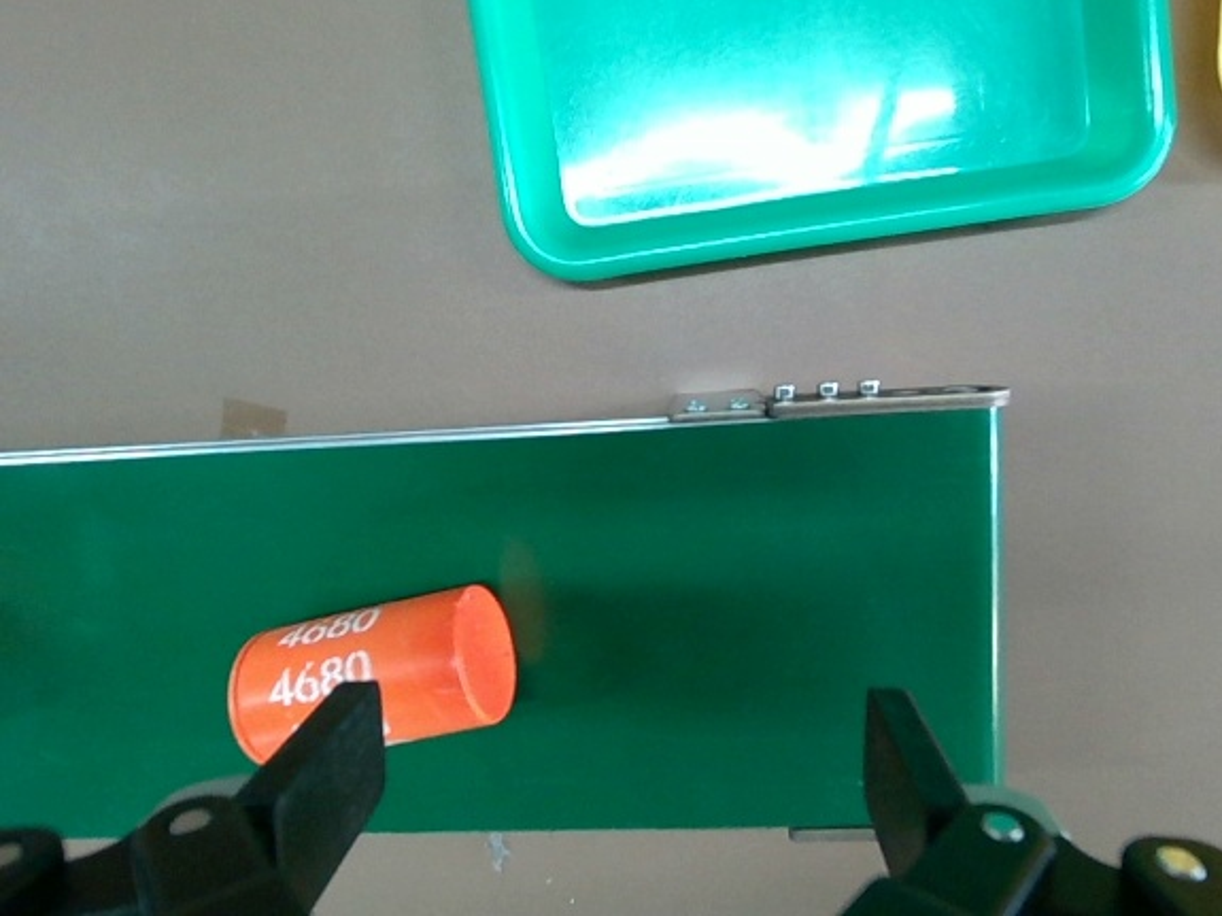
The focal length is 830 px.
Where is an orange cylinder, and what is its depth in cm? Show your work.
Location: (436, 651)
Opposite edges: (227, 706), (512, 648)
Span in pixels = sqrt((512 - 227)**2 + (706 - 648)**2) = 291 px
True span ~ 9.2 cm
Distance = focal length * true span / span in pixels = 830 * 9.2 / 291 = 26.2 cm
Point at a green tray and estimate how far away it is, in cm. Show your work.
Location: (725, 75)
Opposite edges: (485, 88), (1172, 88)
Span in pixels = 1172 - 485 = 687 px
True span ~ 25.4 cm
Distance = focal length * true span / span in pixels = 830 * 25.4 / 687 = 30.7 cm
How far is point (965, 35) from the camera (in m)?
0.318
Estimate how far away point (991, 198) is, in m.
0.309
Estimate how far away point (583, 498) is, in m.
0.284
